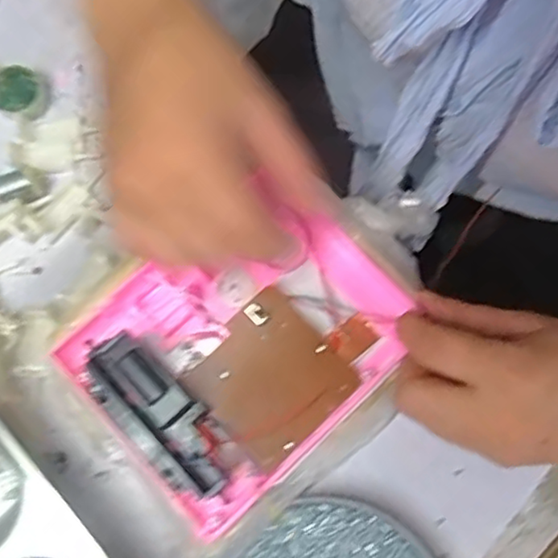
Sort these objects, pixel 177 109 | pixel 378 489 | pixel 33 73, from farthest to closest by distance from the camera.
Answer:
pixel 33 73 > pixel 378 489 > pixel 177 109

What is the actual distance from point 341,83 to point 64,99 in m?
0.187

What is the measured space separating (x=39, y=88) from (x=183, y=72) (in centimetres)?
20.2

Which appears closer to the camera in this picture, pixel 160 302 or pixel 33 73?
pixel 160 302

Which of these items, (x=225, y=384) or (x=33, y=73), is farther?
(x=33, y=73)

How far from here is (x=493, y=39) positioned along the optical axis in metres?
0.284

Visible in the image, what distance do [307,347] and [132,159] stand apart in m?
0.142

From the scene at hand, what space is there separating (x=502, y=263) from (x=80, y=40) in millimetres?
450

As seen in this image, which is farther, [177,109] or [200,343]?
[200,343]

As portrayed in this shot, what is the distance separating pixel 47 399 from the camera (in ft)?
1.214

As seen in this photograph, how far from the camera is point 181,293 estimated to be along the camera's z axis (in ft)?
1.158

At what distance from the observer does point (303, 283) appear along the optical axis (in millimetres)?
353

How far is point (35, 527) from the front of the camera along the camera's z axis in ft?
1.097

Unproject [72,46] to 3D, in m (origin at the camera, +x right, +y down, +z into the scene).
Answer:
(-0.139, -0.157, 0.426)

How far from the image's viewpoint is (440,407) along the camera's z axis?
11.95 inches

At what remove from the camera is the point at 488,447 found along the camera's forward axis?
0.310 metres

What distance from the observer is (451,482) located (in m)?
0.364

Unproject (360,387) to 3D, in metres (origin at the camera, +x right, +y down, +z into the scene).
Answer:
(0.044, 0.058, 0.337)

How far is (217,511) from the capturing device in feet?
1.060

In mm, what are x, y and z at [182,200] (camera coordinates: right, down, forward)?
(-39, -32, 256)

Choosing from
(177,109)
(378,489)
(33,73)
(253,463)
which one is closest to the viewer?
(177,109)

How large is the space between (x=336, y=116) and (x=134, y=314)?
0.690ft

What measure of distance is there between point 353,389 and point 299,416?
0.033m
